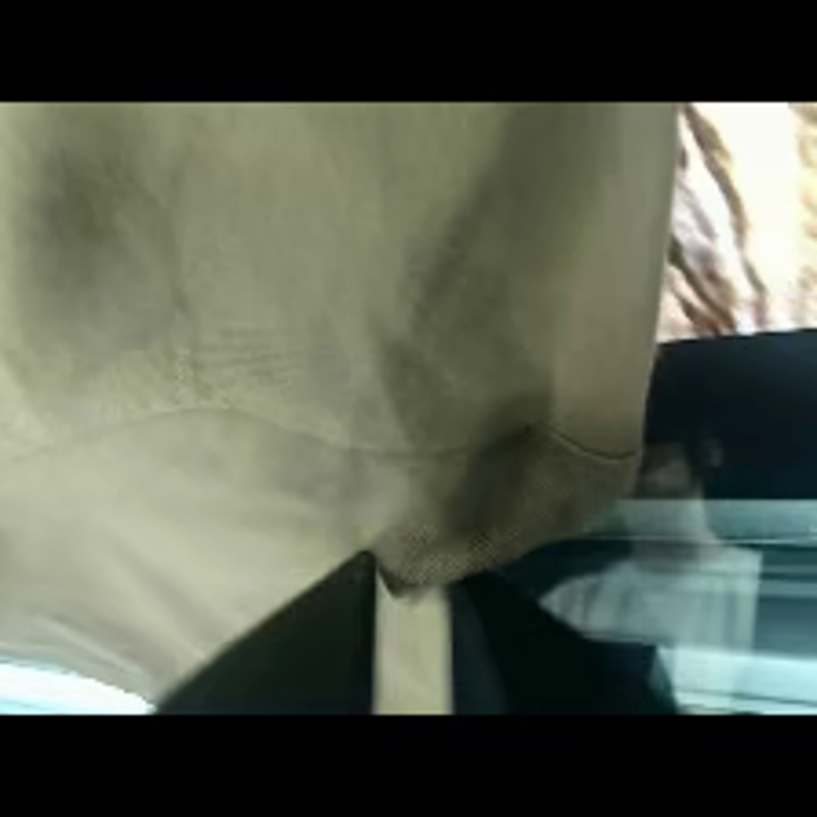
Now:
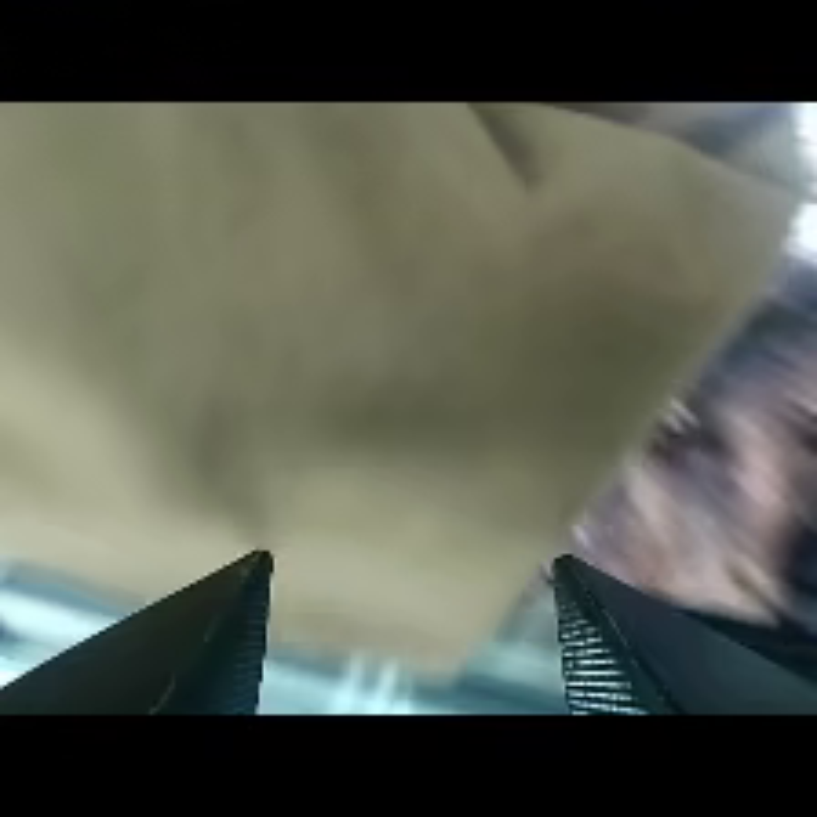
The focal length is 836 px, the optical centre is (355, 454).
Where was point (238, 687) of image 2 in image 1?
on the gripper
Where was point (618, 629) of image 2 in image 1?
on the gripper
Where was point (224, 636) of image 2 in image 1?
on the gripper
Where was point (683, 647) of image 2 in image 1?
on the gripper
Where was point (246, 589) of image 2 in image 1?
on the gripper
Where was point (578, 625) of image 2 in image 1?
on the gripper
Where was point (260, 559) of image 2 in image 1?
on the gripper
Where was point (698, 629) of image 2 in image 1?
on the gripper
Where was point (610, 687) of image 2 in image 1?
on the gripper
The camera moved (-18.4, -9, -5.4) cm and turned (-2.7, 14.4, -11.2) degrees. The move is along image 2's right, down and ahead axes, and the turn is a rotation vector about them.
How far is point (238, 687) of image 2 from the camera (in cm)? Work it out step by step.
Same point in image 1: it moves with the camera, so can't triangulate
Depth by eye ≈ 14.6 cm
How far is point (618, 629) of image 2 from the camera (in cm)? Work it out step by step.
Same point in image 1: it moves with the camera, so can't triangulate
Depth by eye ≈ 13.1 cm
